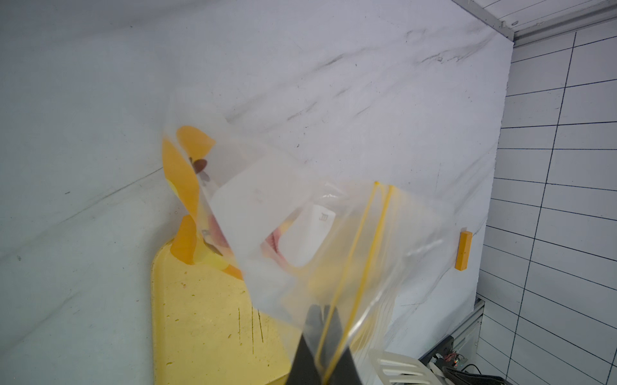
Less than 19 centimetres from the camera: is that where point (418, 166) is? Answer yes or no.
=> No.
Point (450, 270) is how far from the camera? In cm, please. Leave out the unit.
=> 54.5
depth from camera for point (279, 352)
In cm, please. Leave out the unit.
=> 29.5
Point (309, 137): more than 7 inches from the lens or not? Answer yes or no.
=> Yes.
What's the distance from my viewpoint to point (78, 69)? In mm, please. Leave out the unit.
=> 158
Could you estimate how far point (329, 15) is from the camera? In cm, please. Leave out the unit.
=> 25.7
